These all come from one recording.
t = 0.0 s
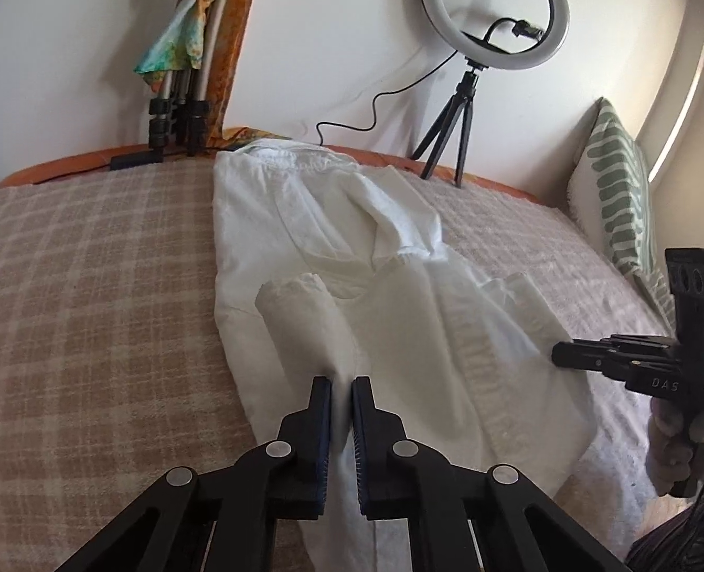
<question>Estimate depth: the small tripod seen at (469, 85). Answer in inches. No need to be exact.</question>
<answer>17 inches</answer>
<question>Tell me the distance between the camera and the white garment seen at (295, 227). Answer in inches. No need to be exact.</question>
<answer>10 inches</answer>
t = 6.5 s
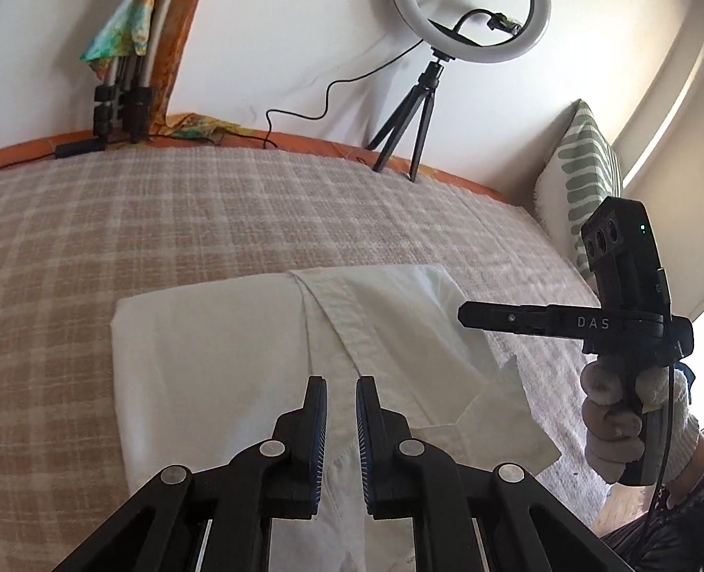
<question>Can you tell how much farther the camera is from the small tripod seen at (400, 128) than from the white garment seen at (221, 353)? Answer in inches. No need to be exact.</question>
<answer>11 inches</answer>
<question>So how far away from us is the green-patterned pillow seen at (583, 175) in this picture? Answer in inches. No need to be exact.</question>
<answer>27 inches</answer>
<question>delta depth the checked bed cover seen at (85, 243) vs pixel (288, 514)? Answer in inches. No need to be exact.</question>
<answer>5 inches</answer>
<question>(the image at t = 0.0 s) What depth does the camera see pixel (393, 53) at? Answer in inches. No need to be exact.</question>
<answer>16 inches</answer>
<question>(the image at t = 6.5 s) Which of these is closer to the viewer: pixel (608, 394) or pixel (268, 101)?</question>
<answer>pixel (608, 394)</answer>
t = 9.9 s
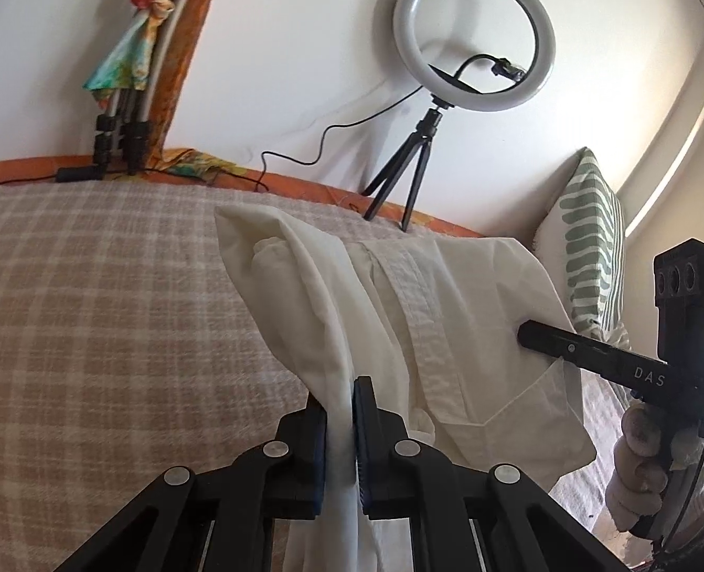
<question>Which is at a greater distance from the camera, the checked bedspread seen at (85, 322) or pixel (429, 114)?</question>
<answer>pixel (429, 114)</answer>
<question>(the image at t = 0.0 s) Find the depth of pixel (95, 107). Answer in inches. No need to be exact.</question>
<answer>11 inches</answer>
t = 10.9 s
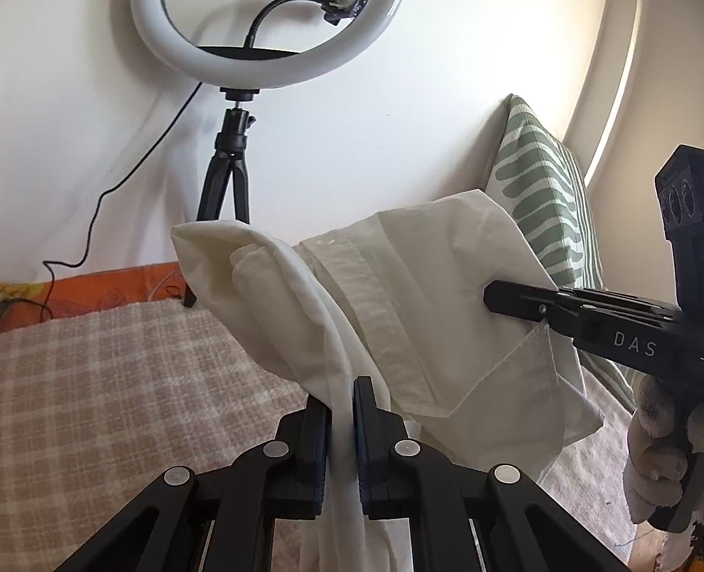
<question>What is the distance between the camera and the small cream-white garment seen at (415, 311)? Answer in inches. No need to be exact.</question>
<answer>7 inches</answer>
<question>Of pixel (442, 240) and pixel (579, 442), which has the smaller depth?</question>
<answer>pixel (442, 240)</answer>
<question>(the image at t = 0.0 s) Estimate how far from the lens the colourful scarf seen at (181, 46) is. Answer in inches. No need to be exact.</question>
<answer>10 inches</answer>
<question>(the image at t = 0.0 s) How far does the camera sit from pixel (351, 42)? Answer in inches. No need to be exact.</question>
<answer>15 inches</answer>
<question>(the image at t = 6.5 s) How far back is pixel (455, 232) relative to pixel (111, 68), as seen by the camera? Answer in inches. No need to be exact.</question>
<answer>9 inches</answer>
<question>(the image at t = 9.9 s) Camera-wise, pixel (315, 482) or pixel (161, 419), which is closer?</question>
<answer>pixel (315, 482)</answer>
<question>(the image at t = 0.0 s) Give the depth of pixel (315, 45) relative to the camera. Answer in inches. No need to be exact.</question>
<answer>14 inches</answer>
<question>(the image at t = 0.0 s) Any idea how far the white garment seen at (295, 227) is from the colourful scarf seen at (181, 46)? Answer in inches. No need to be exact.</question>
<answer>10 inches</answer>
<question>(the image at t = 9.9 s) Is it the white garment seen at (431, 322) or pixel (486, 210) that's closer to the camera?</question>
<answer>the white garment seen at (431, 322)</answer>
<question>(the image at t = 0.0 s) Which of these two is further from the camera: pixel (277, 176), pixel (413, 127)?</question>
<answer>pixel (413, 127)</answer>
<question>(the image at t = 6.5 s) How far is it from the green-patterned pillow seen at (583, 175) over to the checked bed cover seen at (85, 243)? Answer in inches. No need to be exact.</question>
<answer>40 inches</answer>
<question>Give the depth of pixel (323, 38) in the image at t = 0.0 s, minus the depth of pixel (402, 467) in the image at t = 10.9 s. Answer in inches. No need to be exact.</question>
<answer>11 inches</answer>
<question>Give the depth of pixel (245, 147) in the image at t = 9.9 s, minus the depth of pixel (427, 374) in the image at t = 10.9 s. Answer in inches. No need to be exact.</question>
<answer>10 inches</answer>
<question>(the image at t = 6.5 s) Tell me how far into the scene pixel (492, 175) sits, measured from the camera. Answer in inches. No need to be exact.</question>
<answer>31 inches</answer>
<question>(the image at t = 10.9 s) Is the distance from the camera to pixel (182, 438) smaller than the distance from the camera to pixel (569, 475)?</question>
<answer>yep</answer>
